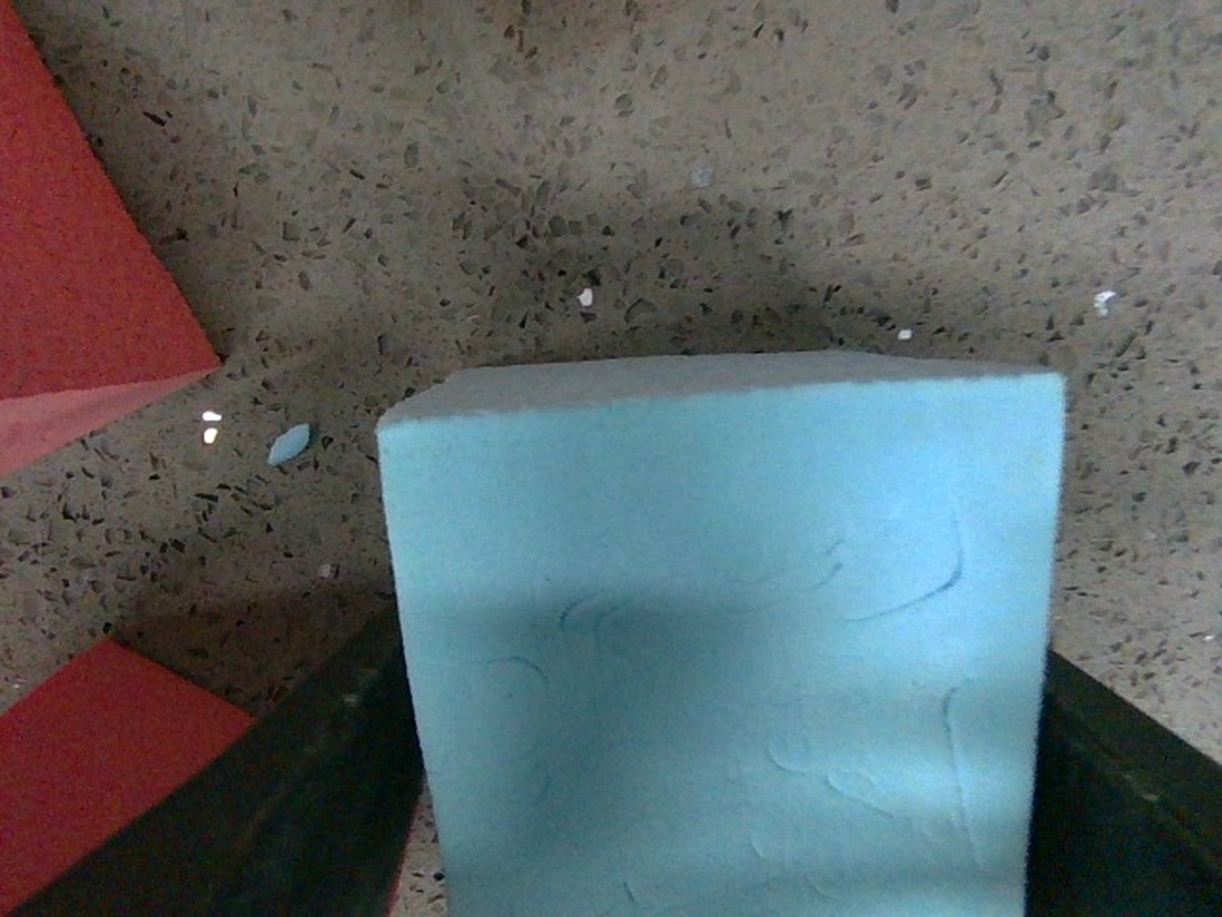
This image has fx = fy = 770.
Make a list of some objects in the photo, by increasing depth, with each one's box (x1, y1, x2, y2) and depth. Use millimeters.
- red block: [0, 0, 218, 474], 85 mm
- red block: [0, 642, 252, 915], 102 mm

